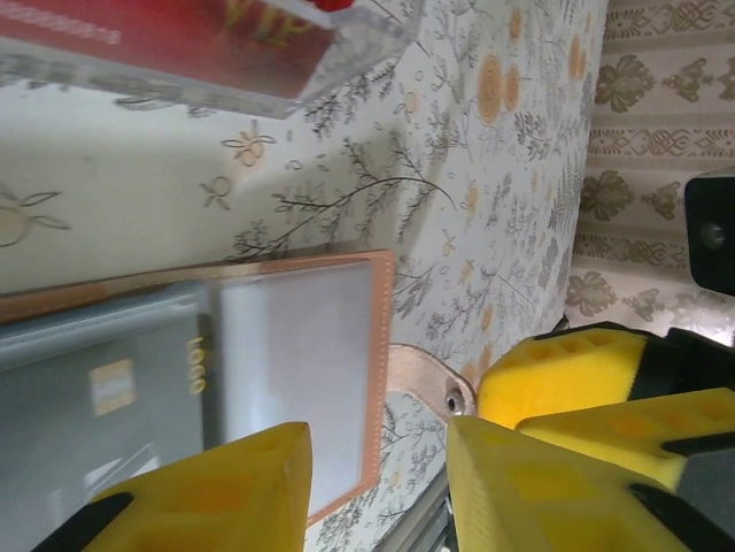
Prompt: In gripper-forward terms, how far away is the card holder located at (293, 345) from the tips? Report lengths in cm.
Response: 5.3

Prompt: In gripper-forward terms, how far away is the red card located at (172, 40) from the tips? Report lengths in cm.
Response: 3.6

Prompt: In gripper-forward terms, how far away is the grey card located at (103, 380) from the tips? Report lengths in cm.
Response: 0.6

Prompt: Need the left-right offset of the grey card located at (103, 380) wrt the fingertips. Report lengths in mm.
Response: left 59

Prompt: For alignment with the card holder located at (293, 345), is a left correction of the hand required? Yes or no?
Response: Yes.

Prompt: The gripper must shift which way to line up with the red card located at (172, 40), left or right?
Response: left

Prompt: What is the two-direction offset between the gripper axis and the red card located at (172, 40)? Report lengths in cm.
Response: left 4.4, then up 7.6

